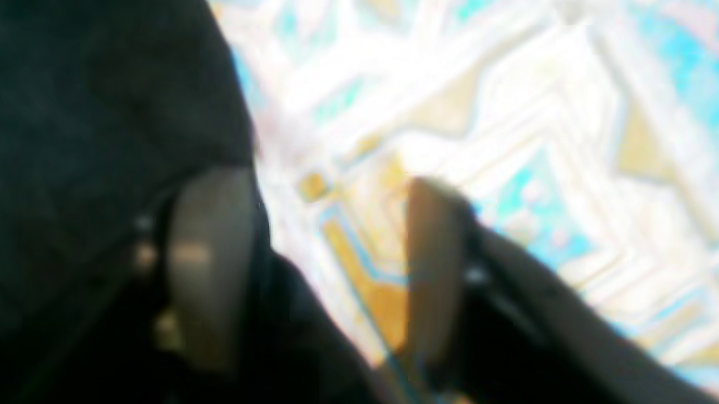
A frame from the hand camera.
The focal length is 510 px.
Query: What's the distance to the spot at <290, 29> from the camera position? Use m. A rough figure will do. Tell me briefly.
Result: Maybe 0.13 m.
Query: Distance from the spot at <384, 30> to the spot at <309, 289>? Use m. A rough figure will do. Tell me briefly.
Result: Estimated: 0.07 m.
Query: how far is it the spot at <328, 36> to the spot at <680, 330>
Use m. A rough figure will do. Tell me briefly.
Result: 0.11 m or so.
Query: the depth at the spot at <328, 36>? Use m. A rough figure will do. Tell me briefly.
Result: 0.13 m, roughly.
Query: How far are the spot at <290, 29> and the spot at <135, 284> from each other? Use m. A rough figure will do. Tell me briefly.
Result: Approximately 0.08 m.
